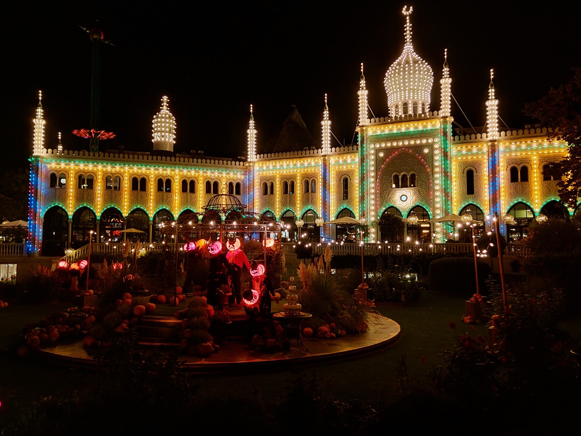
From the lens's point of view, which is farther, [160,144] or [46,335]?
[160,144]

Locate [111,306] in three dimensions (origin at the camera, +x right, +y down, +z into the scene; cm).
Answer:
(-402, 198, 1051)

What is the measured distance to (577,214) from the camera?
14.0 meters

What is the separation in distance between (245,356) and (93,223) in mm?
30429

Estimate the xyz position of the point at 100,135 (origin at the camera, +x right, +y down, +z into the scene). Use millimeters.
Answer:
(-17052, -7432, 41938)

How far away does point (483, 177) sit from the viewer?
31.2m

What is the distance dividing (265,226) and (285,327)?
10.5ft

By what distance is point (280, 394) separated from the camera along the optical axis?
701cm

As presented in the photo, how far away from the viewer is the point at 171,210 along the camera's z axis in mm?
37062

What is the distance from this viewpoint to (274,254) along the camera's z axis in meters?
12.6

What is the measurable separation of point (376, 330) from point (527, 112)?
10133 mm

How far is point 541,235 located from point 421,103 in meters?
22.9

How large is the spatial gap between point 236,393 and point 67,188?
33.0 metres

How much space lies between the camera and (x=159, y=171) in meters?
36.8

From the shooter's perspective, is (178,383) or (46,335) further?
(46,335)

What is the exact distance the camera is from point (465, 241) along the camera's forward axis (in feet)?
94.8

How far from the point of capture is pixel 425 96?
33812mm

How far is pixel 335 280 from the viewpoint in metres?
12.1

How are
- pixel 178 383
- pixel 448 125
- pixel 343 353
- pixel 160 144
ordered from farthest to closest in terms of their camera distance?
pixel 160 144 > pixel 448 125 > pixel 343 353 > pixel 178 383

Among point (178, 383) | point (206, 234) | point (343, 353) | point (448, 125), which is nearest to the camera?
point (178, 383)

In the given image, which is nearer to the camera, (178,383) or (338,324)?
(178,383)

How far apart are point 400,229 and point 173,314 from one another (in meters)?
22.5

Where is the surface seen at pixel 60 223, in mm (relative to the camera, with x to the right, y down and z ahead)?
(-17204, 377, 34969)
